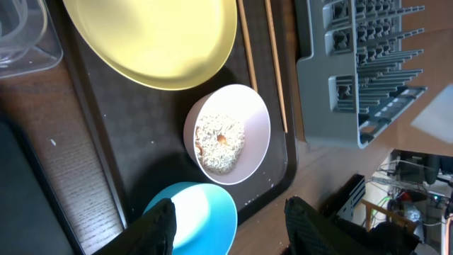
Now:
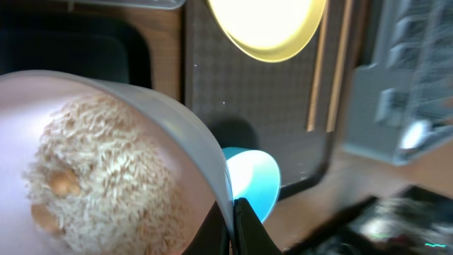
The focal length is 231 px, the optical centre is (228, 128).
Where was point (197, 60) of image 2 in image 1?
[106, 109]
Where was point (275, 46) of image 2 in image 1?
[195, 67]
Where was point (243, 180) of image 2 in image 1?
[201, 211]
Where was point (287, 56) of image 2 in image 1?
[209, 75]
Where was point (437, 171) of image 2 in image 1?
[414, 132]
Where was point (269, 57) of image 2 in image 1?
[189, 82]
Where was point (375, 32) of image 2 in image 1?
[305, 21]
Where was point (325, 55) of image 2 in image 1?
[258, 59]
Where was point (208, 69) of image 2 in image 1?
[122, 114]
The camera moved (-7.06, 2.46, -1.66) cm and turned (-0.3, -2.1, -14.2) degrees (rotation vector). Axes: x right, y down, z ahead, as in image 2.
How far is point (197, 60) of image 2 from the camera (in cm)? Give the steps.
In image 1: (106, 109)
Lens distortion: small
With the camera's turn undone = (106, 109) rotated by (0.3, 2.1, 14.2) degrees = (125, 80)
Shift in x = 125 - 197 = -72 px
Pixels from centre = 125 - 228 = -103 px
Depth = (focal length * move right - pixels from centre * move ahead) / shift = (231 * (-7.06) - (-103) * (-1.66)) / (-72) = (-1630.86 - 170.98) / (-72) = -1801.84 / (-72) = 25.0 cm
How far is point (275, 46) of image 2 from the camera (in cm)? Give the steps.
In image 1: (195, 67)
Lens distortion: small
With the camera's turn undone = (195, 67) rotated by (0.3, 2.1, 14.2) degrees = (220, 61)
Shift in x = 220 - 275 = -55 px
Pixels from centre = 220 - 228 = -8 px
Depth = (focal length * move right - pixels from centre * move ahead) / shift = (231 * (-7.06) - (-8) * (-1.66)) / (-55) = (-1630.86 - 13.28) / (-55) = -1644.14 / (-55) = 29.9 cm
